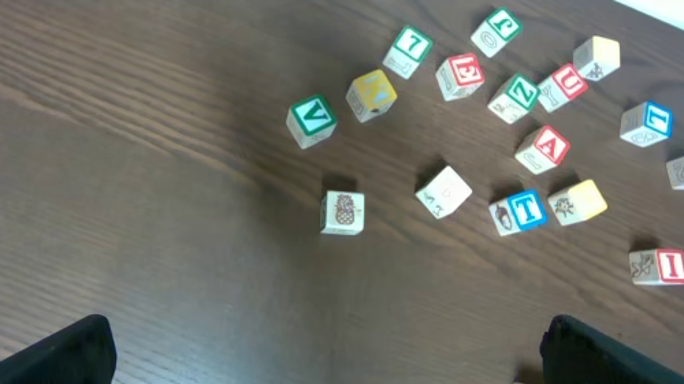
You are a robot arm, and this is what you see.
Query: I'd like the distance from the camera to the spot at pixel 646,156. [m] Number only.
Result: 0.470
Query: I'd like the distance from the camera to the spot at pixel 438,314. [m] Number only.
Result: 0.380
Query: I'd like the distance from the camera to the spot at pixel 166,354. [m] Number only.
Result: 0.327
